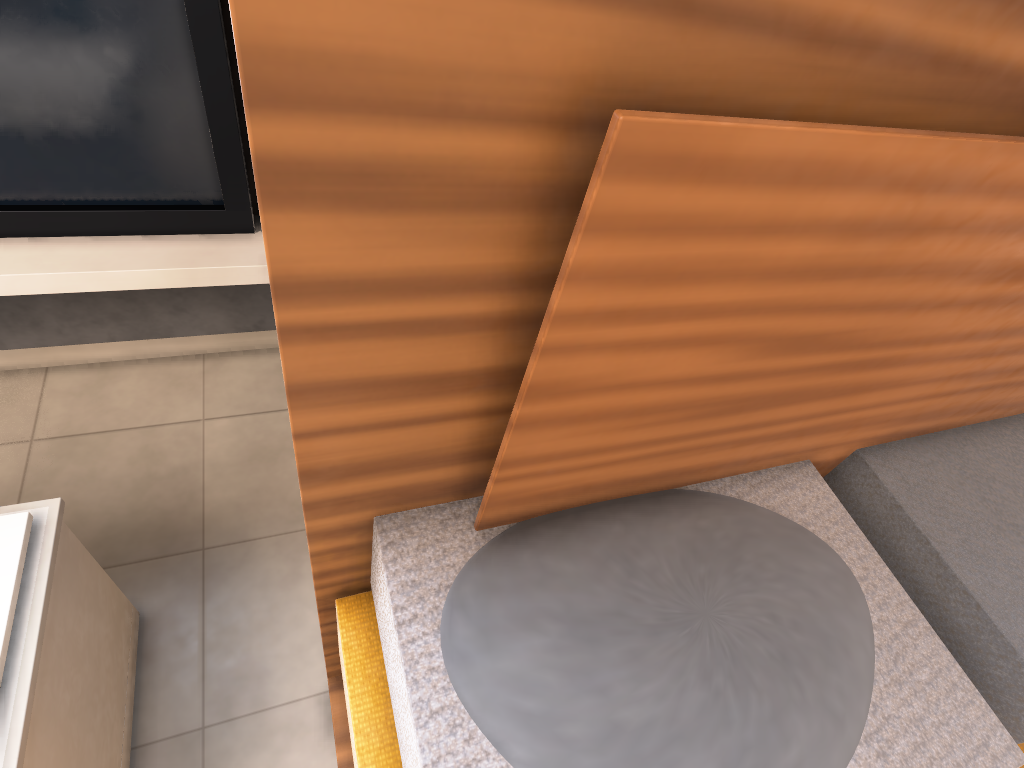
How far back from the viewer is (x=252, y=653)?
1.209 m

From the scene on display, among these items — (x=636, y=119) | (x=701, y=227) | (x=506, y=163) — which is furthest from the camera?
(x=701, y=227)

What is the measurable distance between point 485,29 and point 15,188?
1238mm

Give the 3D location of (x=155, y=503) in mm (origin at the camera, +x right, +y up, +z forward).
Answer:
(-863, -289, 1371)

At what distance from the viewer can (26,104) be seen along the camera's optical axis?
95.6cm

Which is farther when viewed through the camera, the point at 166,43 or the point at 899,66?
the point at 166,43

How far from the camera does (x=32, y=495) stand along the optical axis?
132.5 centimetres

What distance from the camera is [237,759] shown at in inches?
42.89

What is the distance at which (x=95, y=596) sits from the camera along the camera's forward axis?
38.88 inches

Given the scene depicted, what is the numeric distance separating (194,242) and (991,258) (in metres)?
1.298

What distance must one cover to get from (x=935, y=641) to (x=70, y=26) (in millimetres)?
1430

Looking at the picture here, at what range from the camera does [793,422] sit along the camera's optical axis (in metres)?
0.582

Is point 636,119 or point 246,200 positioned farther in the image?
point 246,200

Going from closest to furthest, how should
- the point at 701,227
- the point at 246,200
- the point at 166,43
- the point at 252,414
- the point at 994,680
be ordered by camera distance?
the point at 701,227 → the point at 994,680 → the point at 166,43 → the point at 246,200 → the point at 252,414

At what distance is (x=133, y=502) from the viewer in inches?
53.63

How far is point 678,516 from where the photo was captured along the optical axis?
580 mm

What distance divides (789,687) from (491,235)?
1.496 feet

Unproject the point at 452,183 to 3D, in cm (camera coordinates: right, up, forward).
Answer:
(-3.0, 10.1, 28.5)

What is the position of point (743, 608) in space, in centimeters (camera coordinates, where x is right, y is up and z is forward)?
(21.2, -20.6, 51.9)

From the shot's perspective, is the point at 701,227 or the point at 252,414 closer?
the point at 701,227

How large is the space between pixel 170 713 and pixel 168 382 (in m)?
0.864

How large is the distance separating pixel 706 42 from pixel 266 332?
5.410 feet

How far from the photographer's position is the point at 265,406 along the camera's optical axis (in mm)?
1611
